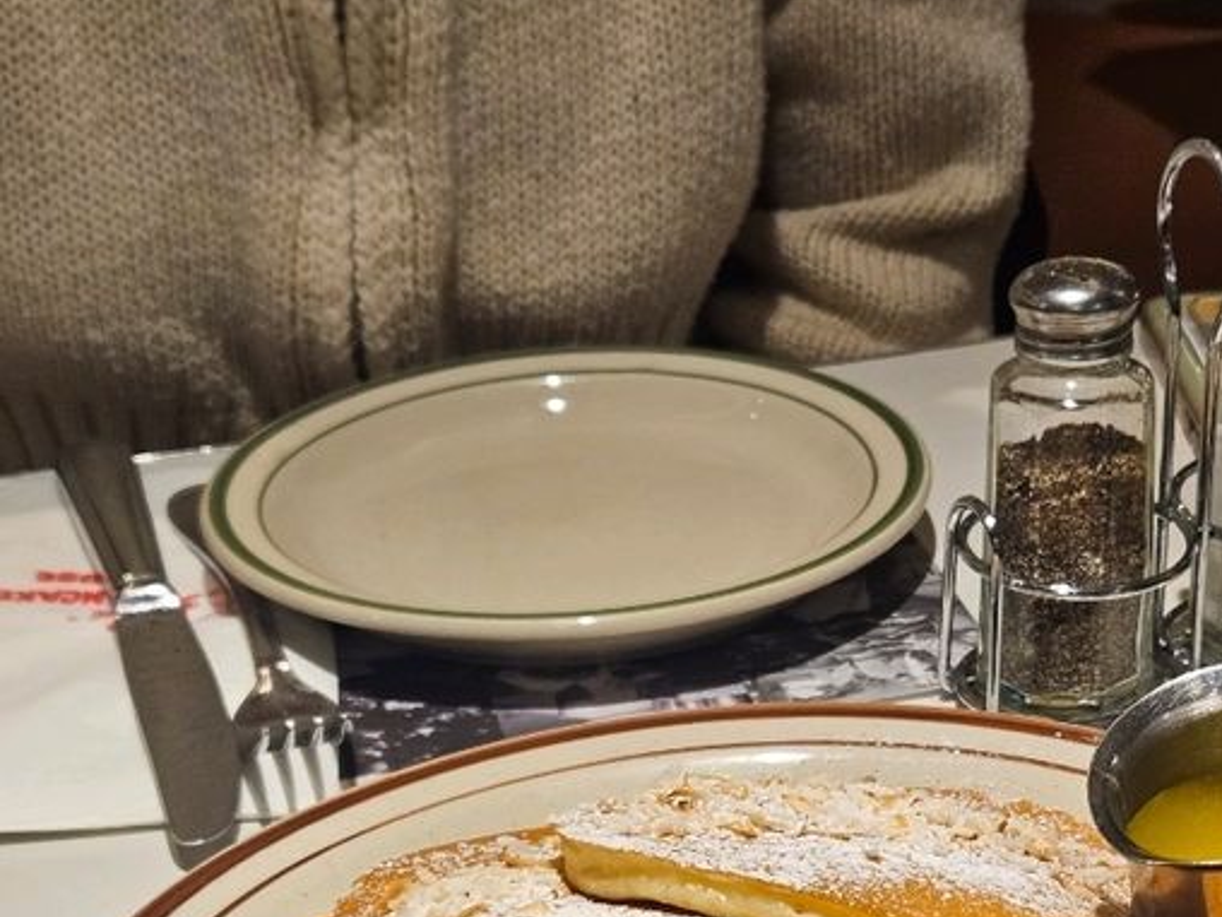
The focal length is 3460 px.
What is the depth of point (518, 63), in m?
1.323
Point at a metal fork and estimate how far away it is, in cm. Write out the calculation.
Location: (275, 675)
Edge pixels: (179, 489), (304, 744)
Size in pixels = sqrt((304 - 179)^2 + (744 - 489)^2) = 284 px
Real size ≈ 8.5 cm
Distance = focal length * real size / size in pixels = 3460 * 8.5 / 284 = 103.6 cm
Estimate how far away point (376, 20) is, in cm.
125.4
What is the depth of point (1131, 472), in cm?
101.9
